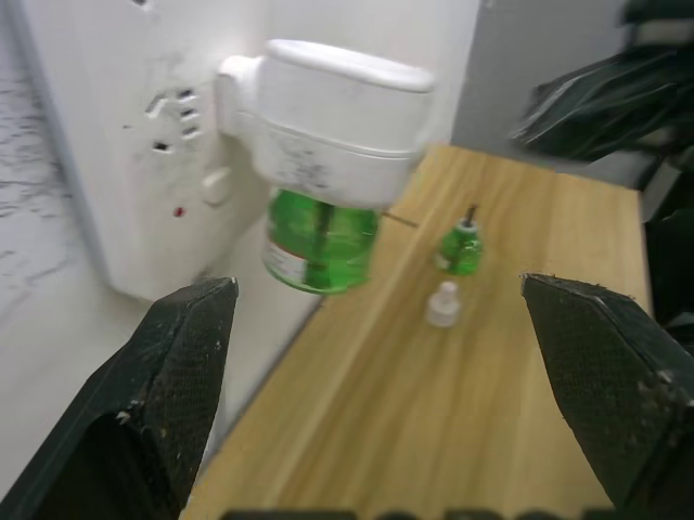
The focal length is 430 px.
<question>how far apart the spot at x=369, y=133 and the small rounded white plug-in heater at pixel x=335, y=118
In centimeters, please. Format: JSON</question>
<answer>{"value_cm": 1.0}</answer>
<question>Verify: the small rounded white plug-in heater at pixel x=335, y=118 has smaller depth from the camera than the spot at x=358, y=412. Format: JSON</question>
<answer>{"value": true}</answer>
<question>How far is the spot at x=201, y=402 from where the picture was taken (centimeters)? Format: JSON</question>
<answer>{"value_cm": 7.8}</answer>
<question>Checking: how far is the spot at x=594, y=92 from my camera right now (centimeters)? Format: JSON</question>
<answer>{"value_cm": 12.9}</answer>
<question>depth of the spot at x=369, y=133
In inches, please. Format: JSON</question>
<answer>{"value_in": 4.6}</answer>
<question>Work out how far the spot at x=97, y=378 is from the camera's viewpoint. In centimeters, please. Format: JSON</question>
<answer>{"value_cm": 6.4}</answer>
